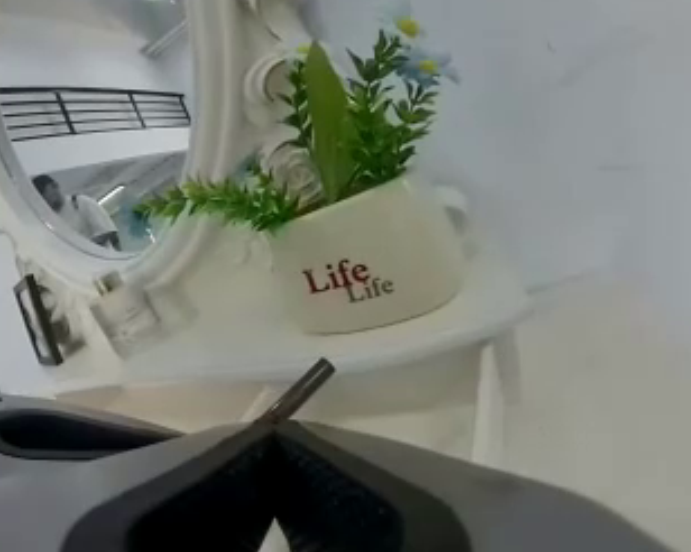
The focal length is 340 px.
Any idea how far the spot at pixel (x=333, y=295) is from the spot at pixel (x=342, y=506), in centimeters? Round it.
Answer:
The Euclidean distance from the spot at pixel (x=333, y=295) to the spot at pixel (x=342, y=506) measures 13 cm.
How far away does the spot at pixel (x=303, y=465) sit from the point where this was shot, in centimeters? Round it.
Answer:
Relative to the camera, the spot at pixel (x=303, y=465) sits at a depth of 9 cm.
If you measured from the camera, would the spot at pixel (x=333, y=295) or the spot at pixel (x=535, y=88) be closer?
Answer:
From the camera's viewpoint, the closer of the spot at pixel (x=333, y=295) and the spot at pixel (x=535, y=88) is the spot at pixel (x=333, y=295).
